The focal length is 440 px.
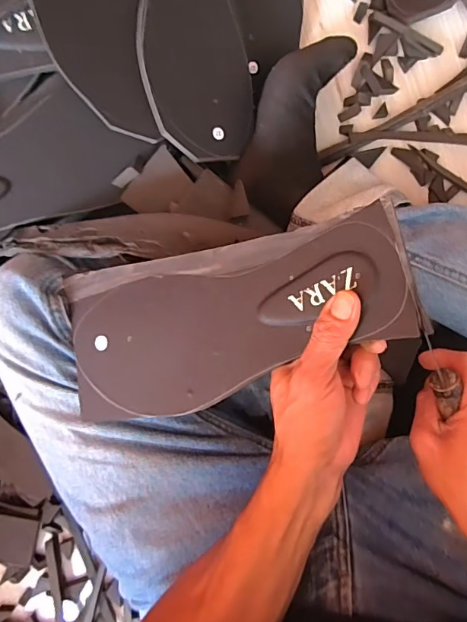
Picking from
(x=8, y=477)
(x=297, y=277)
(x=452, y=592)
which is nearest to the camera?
(x=297, y=277)

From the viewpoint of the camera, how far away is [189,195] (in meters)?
0.39

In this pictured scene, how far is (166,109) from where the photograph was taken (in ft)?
1.25

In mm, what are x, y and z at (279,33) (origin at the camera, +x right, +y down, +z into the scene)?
(48, -285, 434)

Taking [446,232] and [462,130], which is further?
[462,130]

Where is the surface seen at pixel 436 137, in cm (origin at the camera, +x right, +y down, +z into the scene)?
(22.2, -19.0, 44.6)

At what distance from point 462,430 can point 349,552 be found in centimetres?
14.9

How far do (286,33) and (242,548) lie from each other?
463mm

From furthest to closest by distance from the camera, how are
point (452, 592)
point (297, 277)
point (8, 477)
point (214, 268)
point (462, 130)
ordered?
1. point (8, 477)
2. point (462, 130)
3. point (452, 592)
4. point (214, 268)
5. point (297, 277)

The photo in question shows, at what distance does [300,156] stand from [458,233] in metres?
0.16

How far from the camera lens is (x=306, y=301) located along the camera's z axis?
0.922ft

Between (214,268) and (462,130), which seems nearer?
(214,268)

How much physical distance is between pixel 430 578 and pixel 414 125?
0.43 m

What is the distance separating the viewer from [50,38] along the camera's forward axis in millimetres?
342

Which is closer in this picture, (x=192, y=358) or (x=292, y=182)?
(x=192, y=358)

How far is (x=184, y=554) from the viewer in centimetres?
37.9

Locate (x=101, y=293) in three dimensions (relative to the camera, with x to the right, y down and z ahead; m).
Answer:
(-0.098, -0.015, 0.351)

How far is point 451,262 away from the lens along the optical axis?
1.174ft

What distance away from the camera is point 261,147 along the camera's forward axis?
408 mm

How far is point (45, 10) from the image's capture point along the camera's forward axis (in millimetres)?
337

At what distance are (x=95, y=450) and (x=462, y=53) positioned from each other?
53.4cm

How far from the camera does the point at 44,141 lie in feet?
1.26

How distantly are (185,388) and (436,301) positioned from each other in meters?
0.23
